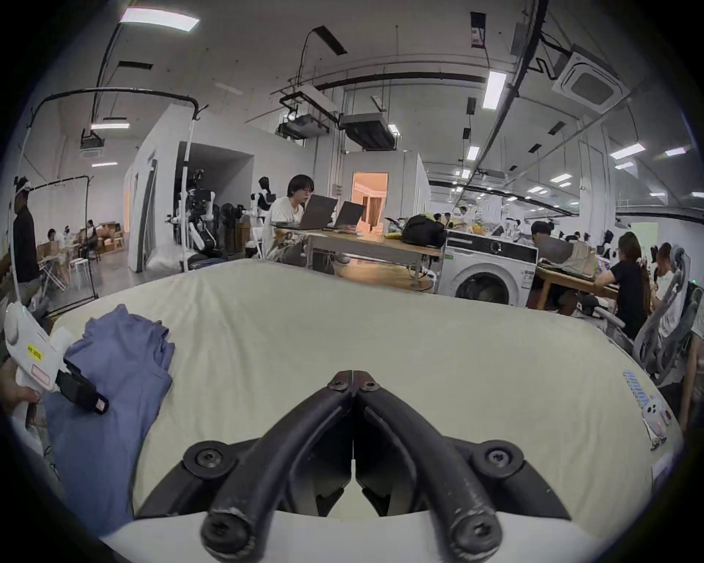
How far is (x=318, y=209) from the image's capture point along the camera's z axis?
1191mm

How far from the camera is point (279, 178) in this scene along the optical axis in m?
4.762

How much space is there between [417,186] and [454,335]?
239.01 inches

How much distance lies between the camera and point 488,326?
554mm

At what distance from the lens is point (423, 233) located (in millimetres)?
1065

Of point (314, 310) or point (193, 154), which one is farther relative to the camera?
point (193, 154)

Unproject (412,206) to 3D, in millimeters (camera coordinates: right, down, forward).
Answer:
(1730, -2169, 5567)

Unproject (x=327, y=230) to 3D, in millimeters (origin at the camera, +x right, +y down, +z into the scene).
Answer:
(-154, -319, 1268)

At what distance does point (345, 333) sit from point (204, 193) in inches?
116.83

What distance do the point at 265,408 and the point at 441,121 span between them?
7894mm

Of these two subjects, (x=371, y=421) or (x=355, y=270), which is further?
(x=355, y=270)

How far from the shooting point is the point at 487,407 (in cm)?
25.6

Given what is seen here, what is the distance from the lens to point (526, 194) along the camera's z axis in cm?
535.1

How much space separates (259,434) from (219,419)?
0.208ft

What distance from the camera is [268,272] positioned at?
915 millimetres

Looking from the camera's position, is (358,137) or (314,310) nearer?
(314,310)

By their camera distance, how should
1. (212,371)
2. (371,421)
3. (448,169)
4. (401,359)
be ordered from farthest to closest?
(448,169) → (401,359) → (212,371) → (371,421)

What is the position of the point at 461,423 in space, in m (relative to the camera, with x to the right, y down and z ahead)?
(0.160, 0.208, 0.233)

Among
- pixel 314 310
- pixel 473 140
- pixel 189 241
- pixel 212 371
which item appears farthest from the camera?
pixel 473 140

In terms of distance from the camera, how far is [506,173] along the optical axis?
5430 mm

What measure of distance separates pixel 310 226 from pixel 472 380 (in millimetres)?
1151

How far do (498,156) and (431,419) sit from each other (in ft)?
27.899

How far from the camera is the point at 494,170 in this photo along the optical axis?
18.257 ft
